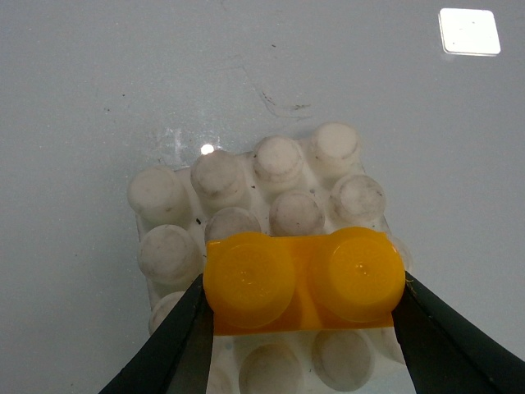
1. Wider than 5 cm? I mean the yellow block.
no
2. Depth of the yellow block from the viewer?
Relative to the camera, the yellow block sits at a depth of 8.4 cm.
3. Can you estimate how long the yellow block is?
End to end, the yellow block spans about 5.2 cm.
